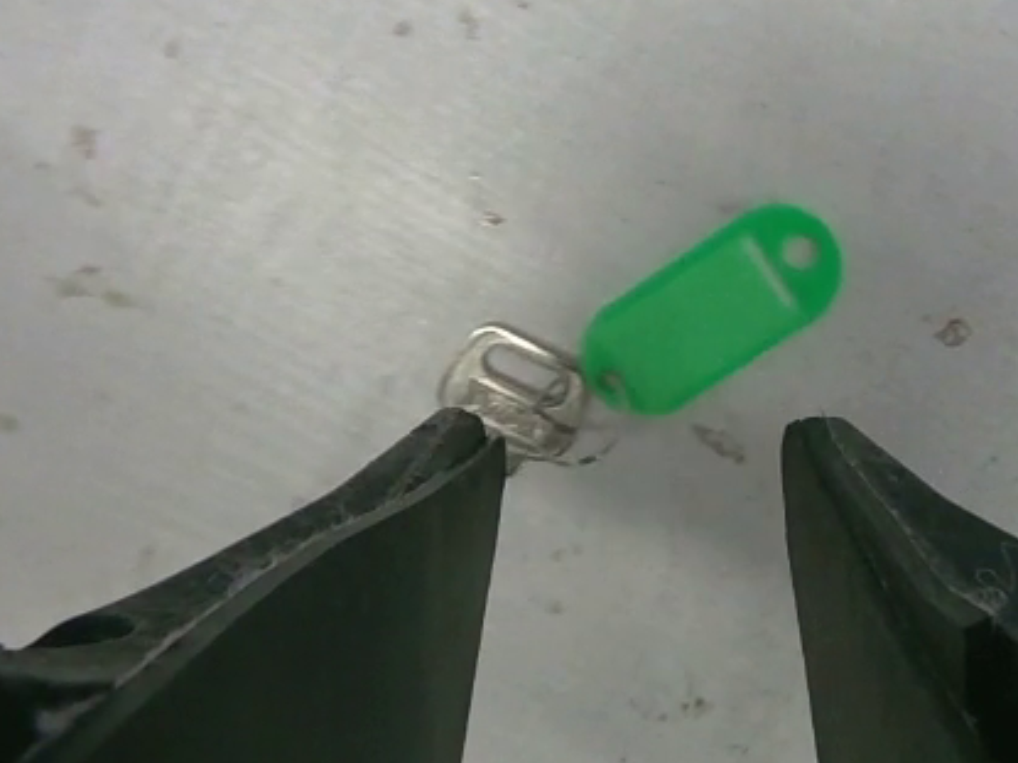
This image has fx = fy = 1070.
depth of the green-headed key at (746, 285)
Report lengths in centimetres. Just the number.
18.1

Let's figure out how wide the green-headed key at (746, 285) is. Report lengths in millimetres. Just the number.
22

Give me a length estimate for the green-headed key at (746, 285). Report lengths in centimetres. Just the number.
4.9

